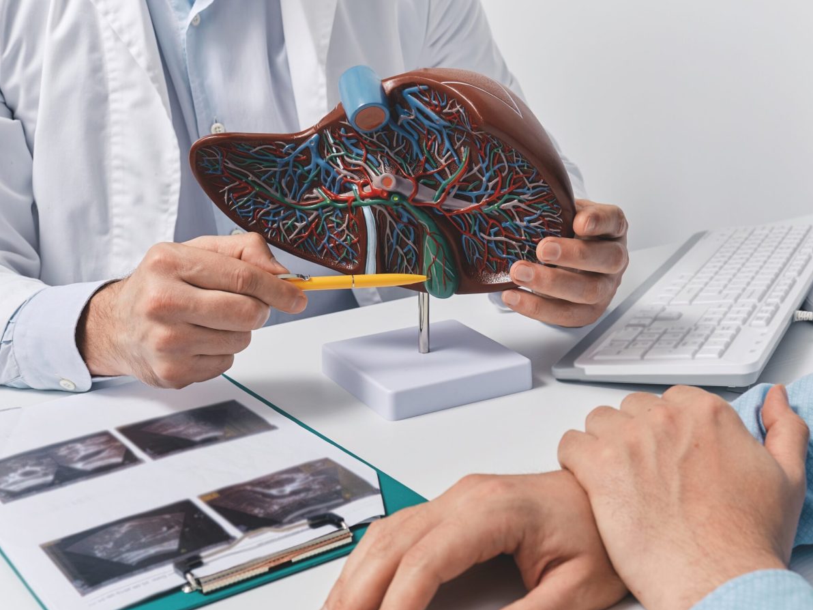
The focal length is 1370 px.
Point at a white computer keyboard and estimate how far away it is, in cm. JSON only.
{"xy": [708, 309], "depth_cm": 87.3}
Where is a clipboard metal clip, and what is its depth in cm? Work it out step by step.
Location: (266, 559)
Opposite edges: (184, 578), (348, 527)
Size in pixels = sqrt((348 - 184)^2 + (578 - 527)^2) = 172 px
True size: about 7.7 cm
Depth = focal length * true size / size in pixels = 1370 * 7.7 / 172 = 61.3 cm
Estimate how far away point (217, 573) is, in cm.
60.3
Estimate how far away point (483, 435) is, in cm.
73.5
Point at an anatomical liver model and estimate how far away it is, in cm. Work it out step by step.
Location: (400, 180)
Opposite edges: (197, 177), (569, 186)
Size in pixels = sqrt((569 - 197)^2 + (186 - 177)^2) = 372 px
True size: about 21.3 cm
Depth = focal length * true size / size in pixels = 1370 * 21.3 / 372 = 78.4 cm
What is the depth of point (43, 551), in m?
0.618
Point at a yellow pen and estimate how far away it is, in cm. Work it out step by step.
Location: (352, 280)
Opposite edges: (277, 276), (427, 278)
Size in pixels = sqrt((427 - 277)^2 + (278 - 276)^2) = 150 px
True size: about 8.5 cm
Depth = focal length * true size / size in pixels = 1370 * 8.5 / 150 = 77.6 cm
